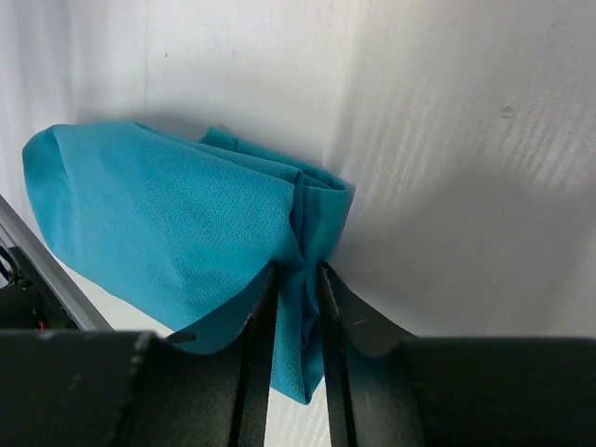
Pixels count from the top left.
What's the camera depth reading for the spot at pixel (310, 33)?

The depth is 0.140 meters.

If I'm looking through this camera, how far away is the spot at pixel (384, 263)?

The spot at pixel (384, 263) sits about 0.140 meters away.

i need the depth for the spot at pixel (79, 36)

Looks like 0.265 meters.

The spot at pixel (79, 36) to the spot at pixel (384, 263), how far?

~0.271 meters

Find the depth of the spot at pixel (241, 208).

Roughly 0.142 meters.

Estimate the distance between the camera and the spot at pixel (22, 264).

0.449 meters, roughly.

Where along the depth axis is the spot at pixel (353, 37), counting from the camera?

The depth is 0.129 meters.

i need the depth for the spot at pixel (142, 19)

I'd say 0.209 meters.

